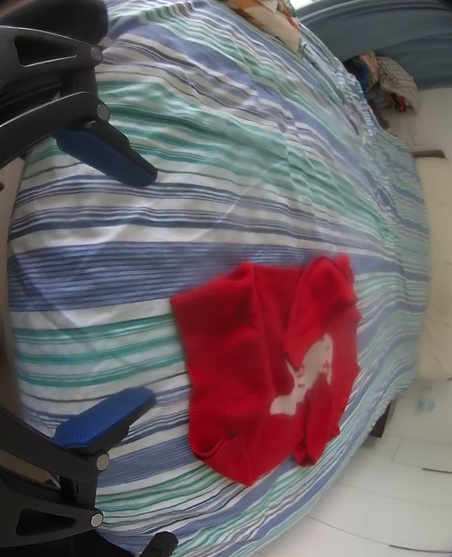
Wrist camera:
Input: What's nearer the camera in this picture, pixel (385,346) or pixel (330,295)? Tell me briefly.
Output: Pixel (330,295), by the look of it.
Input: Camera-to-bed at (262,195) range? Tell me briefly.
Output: Looks like 29.7cm.
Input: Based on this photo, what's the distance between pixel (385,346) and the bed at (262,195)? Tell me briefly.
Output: Approximately 88.9cm.
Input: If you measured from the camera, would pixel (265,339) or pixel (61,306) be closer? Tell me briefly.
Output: The nearer one is pixel (61,306).
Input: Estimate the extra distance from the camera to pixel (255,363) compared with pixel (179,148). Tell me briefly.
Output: Something like 3.6cm.
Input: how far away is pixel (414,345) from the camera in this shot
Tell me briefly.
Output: Maybe 115.5cm.
